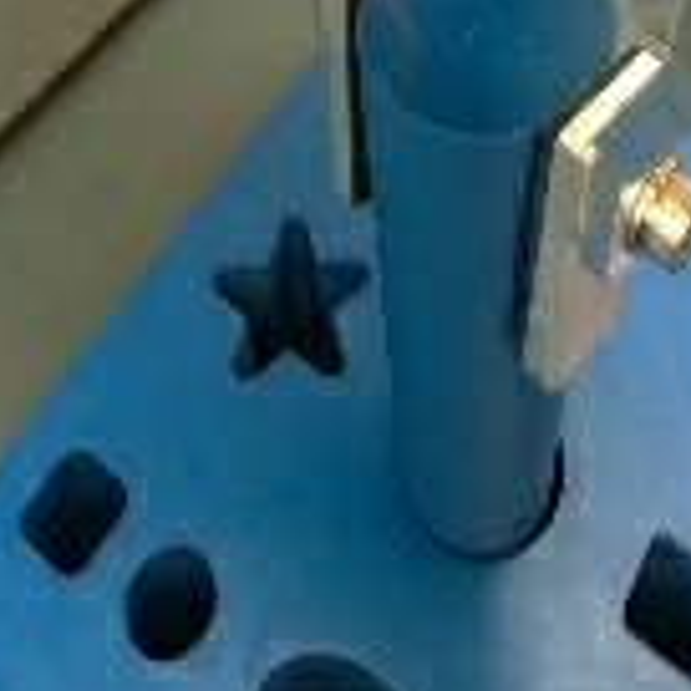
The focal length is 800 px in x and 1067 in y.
**Which of point <668, 490> and point <464, 93> is at the greater distance from the camera?**
point <668, 490>

**Which of point <398, 78> and point <149, 429> is the camera farther from?**
point <149, 429>

**What is the direct line distance between point <464, 93> and point <383, 281> in cm? A rough figure will do. Just the number.**
4

**Estimate the distance from the camera to point <180, 383>. Give it in cm. A rough figure will do. Just the number.**
22

**Please report the distance between the lens and point <53, 281>. Give it in cm. A rough figure will do. Just the number.**
30

**Judge whether point <383, 281> lies more than 7 cm away from the camera.**
yes

